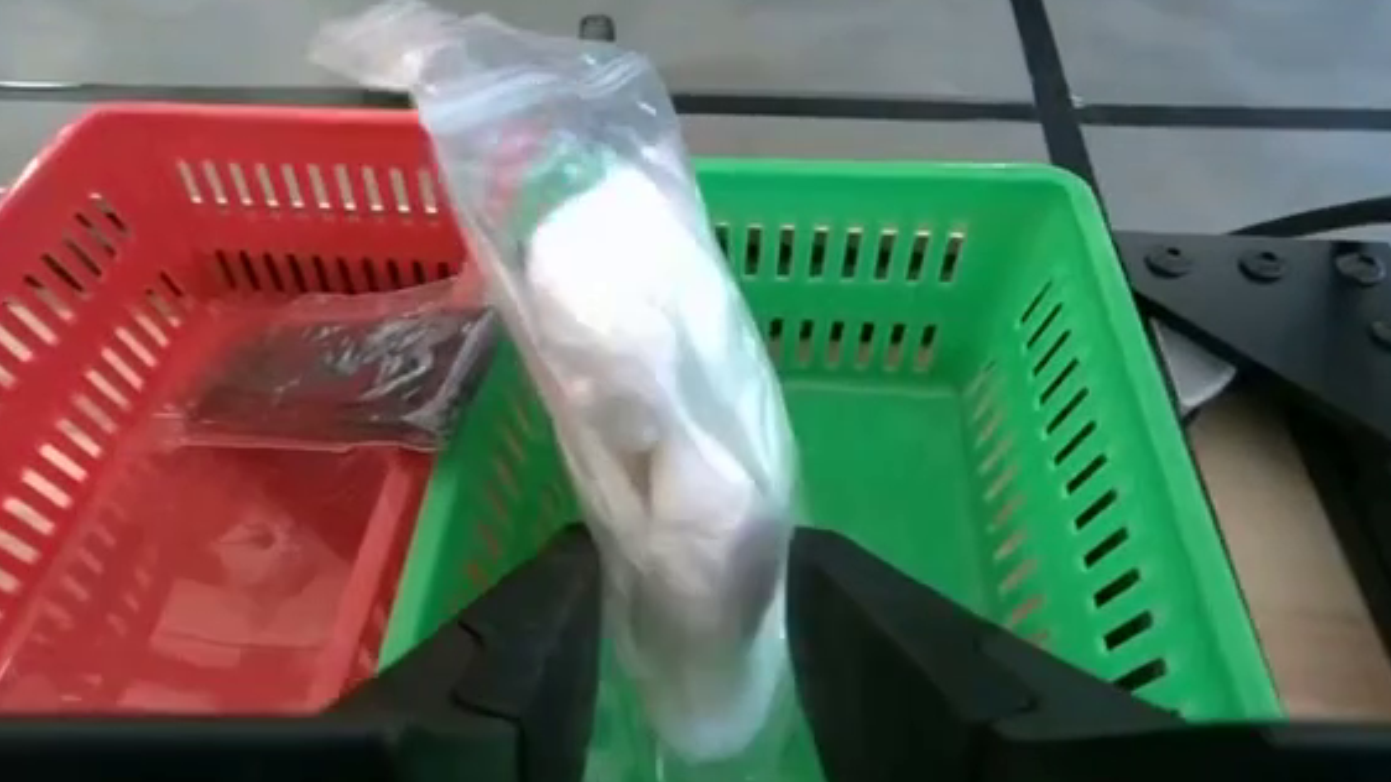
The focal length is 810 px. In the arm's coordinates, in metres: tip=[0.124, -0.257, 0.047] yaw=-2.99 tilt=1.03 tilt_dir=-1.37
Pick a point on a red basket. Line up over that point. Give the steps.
Red basket: pixel (48, 436)
Where the gripper would land: (693, 550)
Gap right in the picture ≈ -0.141 m
Gap up in the picture ≈ 0.054 m
Picture right, in the arm's axes = (cos(yaw), sin(yaw)) = (cos(-2.99), sin(-2.99)) = (-0.989, -0.151)
Picture up, in the arm's axes = (-sin(yaw), cos(yaw)) = (0.151, -0.989)
Move = gap right × picture right + gap up × picture up = -0.141 × (-0.989, -0.151) + 0.054 × (0.151, -0.989) = (0.148, -0.032) m
Goal = tip + move = (0.124, -0.257) + (0.148, -0.032) = (0.272, -0.289) m
Length of the move = √(0.148² + (-0.032)²) = 0.151 m
Lined up to begin with (within 0.02 m)? 0.151 ≥ 0.02, so no
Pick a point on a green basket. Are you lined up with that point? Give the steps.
Green basket: pixel (988, 389)
Where the gripper would land: (693, 550)
Gap right in the picture ≈ 0.069 m
Gap up in the picture ≈ 0.061 m
Picture right, in the arm's axes = (cos(yaw), sin(yaw)) = (cos(-2.99), sin(-2.99)) = (-0.989, -0.151)
Picture up, in the arm's axes = (-sin(yaw), cos(yaw)) = (0.151, -0.989)
Move = gap right × picture right + gap up × picture up = 0.069 × (-0.989, -0.151) + 0.061 × (0.151, -0.989) = (-0.059, -0.071) m
Goal = tip + move = (0.124, -0.257) + (-0.059, -0.071) = (0.065, -0.328) m
Length of the move = √((-0.059)² + (-0.071)²) = 0.092 m
Lined up (within 0.02 m)? 0.092 ≥ 0.02, so no
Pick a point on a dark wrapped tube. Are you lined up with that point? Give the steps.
Dark wrapped tube: pixel (330, 360)
Where the gripper would land: (693, 550)
Gap right in the picture ≈ -0.064 m
Gap up in the picture ≈ 0.046 m
Picture right, in the arm's axes = (cos(yaw), sin(yaw)) = (cos(-2.99), sin(-2.99)) = (-0.989, -0.151)
Picture up, in the arm's axes = (-sin(yaw), cos(yaw)) = (0.151, -0.989)
Move = gap right × picture right + gap up × picture up = -0.064 × (-0.989, -0.151) + 0.046 × (0.151, -0.989) = (0.070, -0.036) m
Goal = tip + move = (0.124, -0.257) + (0.070, -0.036) = (0.194, -0.293) m
Length of the move = √(0.070² + (-0.036)²) = 0.079 m
Lined up (within 0.02 m)? 0.079 ≥ 0.02, so no
